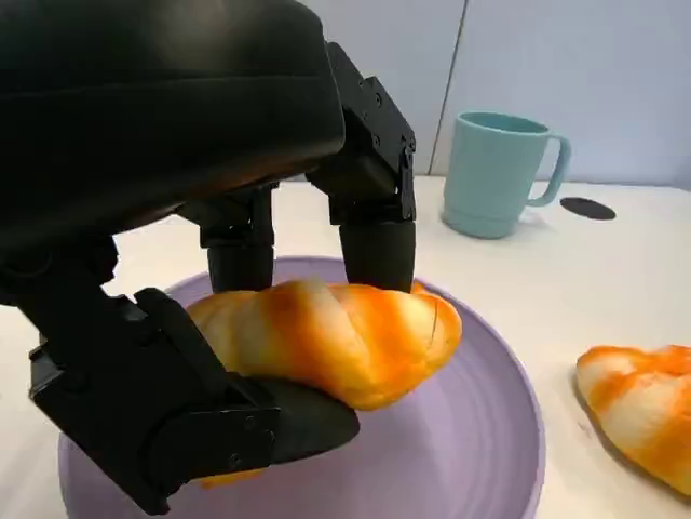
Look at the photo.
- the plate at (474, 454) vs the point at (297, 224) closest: the plate at (474, 454)
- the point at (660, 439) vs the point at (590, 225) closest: the point at (660, 439)
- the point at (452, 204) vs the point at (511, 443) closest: the point at (511, 443)
